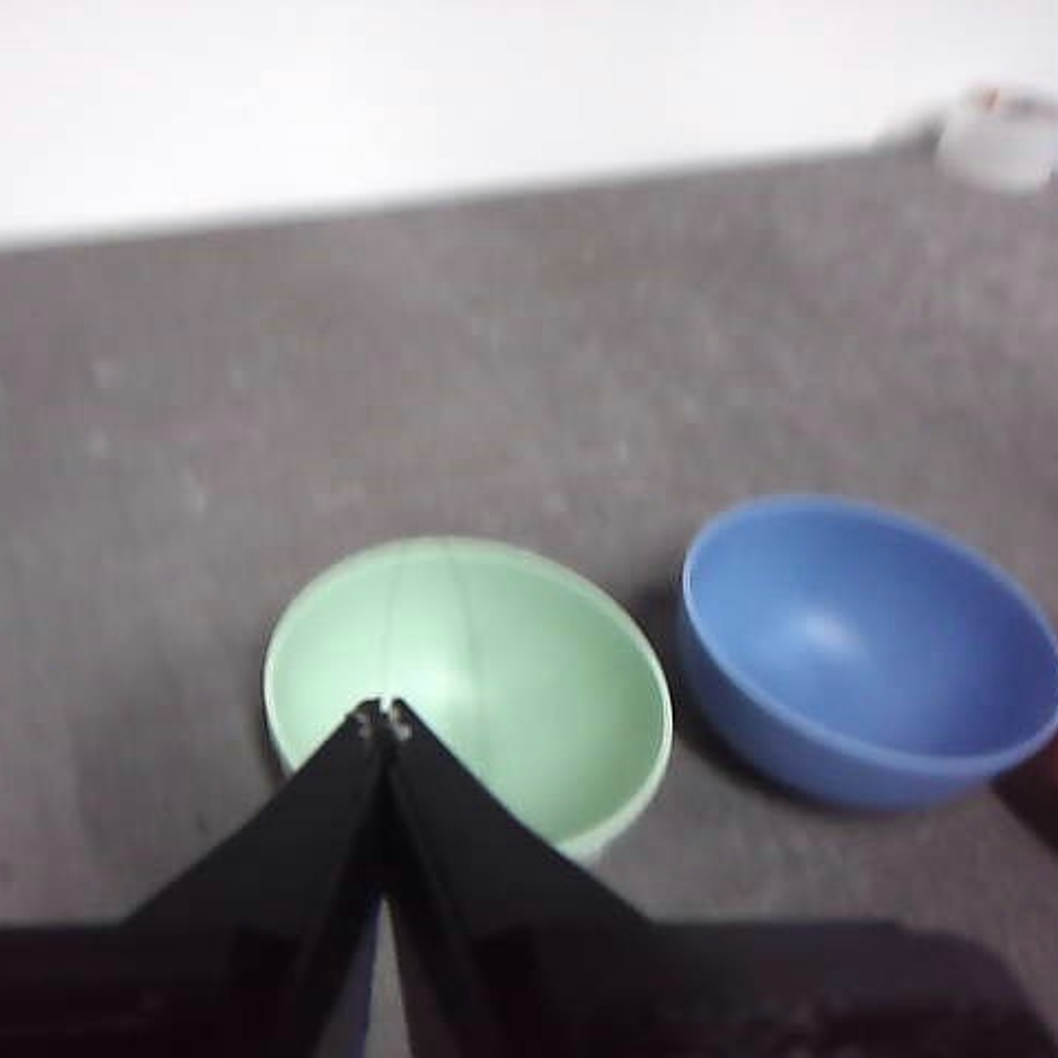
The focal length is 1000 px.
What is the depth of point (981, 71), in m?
1.010
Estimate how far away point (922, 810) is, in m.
0.430
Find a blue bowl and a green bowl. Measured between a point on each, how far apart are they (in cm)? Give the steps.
Blue bowl: at (862, 655), depth ≈ 47.1 cm
Green bowl: at (525, 666), depth ≈ 43.3 cm
Offset in the image plane ≈ 16.3 cm
Depth offset = 47.1 - 43.3 = 3.8 cm
Distance = √(offset in the image plane² + depth offset²) = √(16.3² + 3.8²) = 16.7 cm
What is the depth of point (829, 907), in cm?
39.4
